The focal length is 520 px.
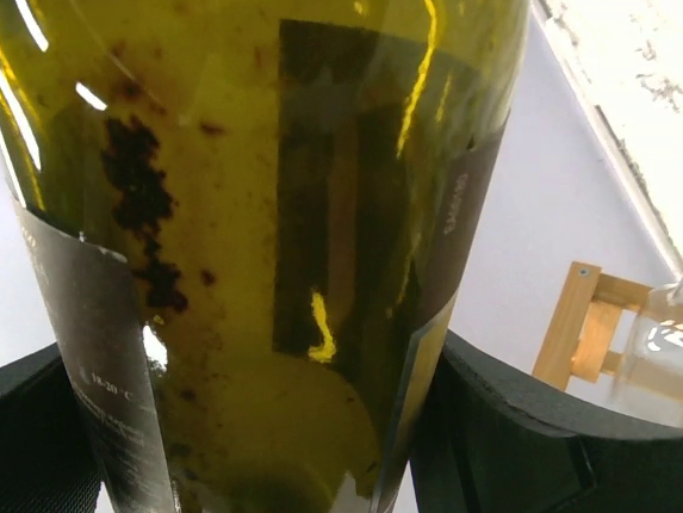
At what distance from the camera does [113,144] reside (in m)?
0.06

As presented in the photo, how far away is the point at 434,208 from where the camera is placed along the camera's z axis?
0.07m

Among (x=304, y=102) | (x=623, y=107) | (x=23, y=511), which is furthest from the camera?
(x=623, y=107)

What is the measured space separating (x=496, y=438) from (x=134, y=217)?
6.1cm

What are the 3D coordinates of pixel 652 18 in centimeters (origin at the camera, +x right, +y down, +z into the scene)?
(26.5, -20.4, 46.9)

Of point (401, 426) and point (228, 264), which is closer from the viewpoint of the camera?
point (228, 264)

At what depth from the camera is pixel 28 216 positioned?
0.222 ft

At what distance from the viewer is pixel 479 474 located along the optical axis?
0.09 m

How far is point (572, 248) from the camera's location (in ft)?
1.98

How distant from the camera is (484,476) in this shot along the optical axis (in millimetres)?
85

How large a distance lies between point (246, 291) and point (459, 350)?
6.0 cm

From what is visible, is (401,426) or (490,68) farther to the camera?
(401,426)

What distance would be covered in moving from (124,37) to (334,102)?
23 millimetres

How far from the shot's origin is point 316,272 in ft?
0.22

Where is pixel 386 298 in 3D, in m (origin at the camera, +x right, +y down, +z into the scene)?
(0.006, 0.006, 0.073)

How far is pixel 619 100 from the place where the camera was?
55.8 cm

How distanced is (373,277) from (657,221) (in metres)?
0.60

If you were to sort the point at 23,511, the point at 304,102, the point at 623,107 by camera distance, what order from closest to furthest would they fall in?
1. the point at 304,102
2. the point at 23,511
3. the point at 623,107

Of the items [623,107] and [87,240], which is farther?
[623,107]

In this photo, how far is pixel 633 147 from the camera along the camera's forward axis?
562 millimetres

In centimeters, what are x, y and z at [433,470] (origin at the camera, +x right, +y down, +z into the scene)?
(1.9, 4.5, 11.1)

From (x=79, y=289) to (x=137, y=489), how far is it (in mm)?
41

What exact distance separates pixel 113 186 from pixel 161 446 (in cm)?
4.3
